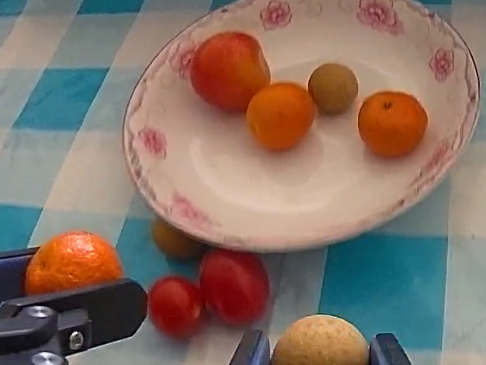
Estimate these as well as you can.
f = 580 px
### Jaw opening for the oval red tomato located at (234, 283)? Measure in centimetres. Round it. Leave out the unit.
3

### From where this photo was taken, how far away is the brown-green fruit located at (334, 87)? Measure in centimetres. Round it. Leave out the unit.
29

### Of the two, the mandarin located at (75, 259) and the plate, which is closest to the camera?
mandarin

